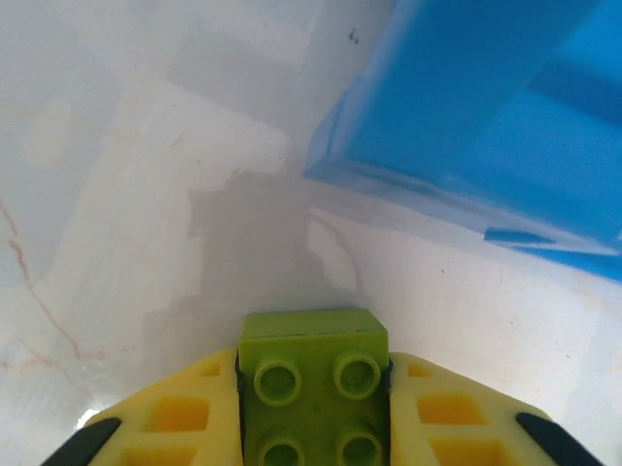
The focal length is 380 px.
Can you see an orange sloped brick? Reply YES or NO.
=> NO
Range to the green brick? In mm, please. Leave out the unit. (Use 'absent' if it's out of view.)
=> 79
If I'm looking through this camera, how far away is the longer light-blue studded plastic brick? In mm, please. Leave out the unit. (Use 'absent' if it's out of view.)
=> absent
